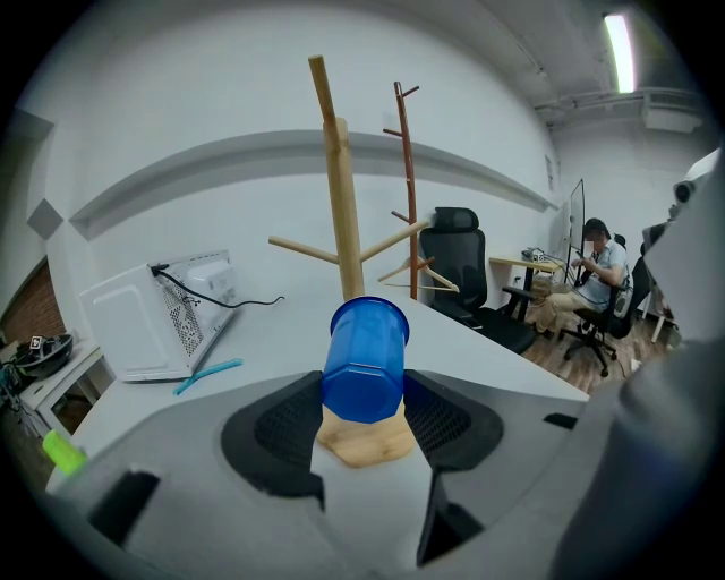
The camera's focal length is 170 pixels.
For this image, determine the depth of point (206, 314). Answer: 35.7 cm
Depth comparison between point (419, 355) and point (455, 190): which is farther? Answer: point (455, 190)
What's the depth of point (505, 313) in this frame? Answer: 96.3 cm
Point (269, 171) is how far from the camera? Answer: 67.5 cm
